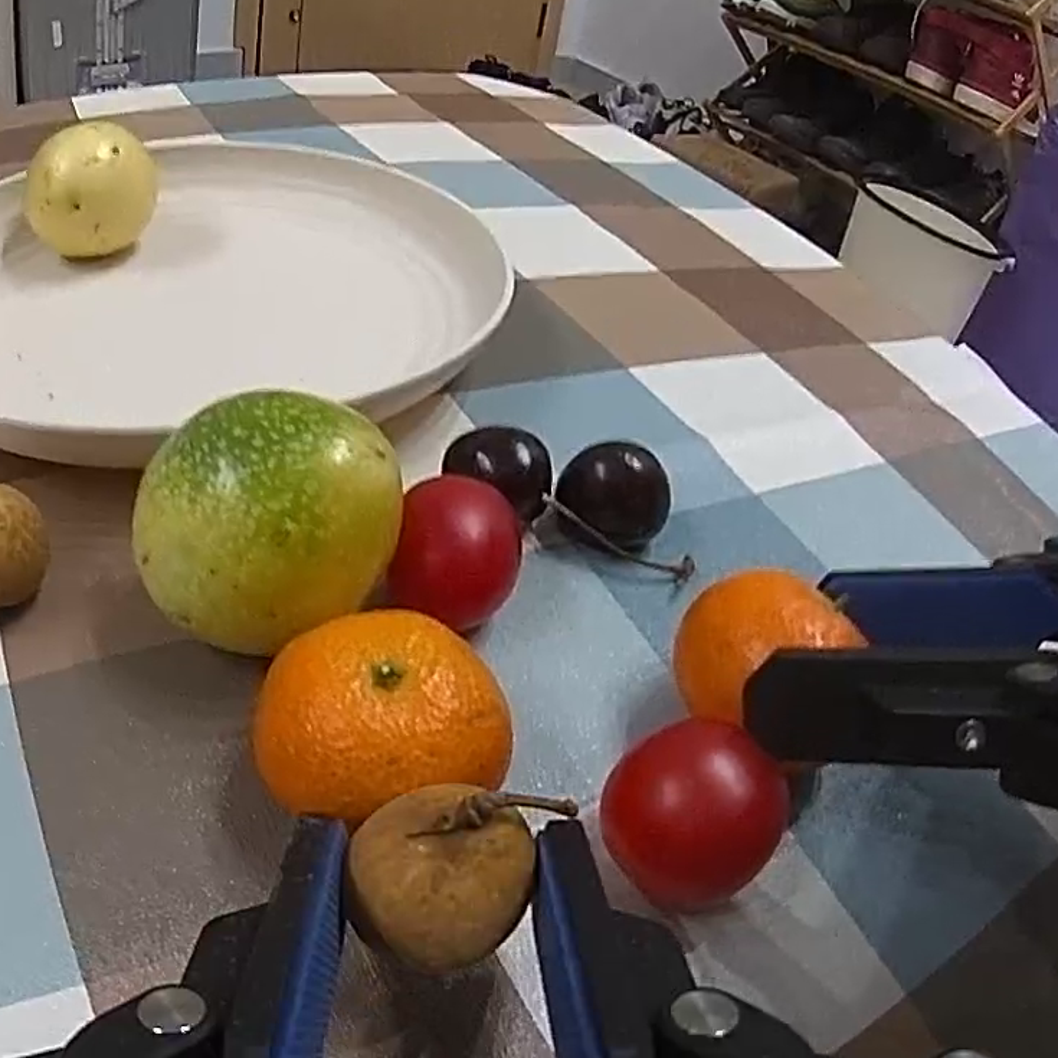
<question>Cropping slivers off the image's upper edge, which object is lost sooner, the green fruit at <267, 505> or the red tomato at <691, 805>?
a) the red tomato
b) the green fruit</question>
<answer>b)</answer>
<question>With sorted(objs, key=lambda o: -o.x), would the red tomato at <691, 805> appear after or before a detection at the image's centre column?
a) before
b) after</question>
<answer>a)</answer>
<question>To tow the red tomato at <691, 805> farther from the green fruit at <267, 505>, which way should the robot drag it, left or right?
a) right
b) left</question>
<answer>a)</answer>
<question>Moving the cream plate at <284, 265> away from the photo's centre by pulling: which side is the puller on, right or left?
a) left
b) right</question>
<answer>a)</answer>
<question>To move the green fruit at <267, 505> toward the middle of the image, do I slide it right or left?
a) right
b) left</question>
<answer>a)</answer>
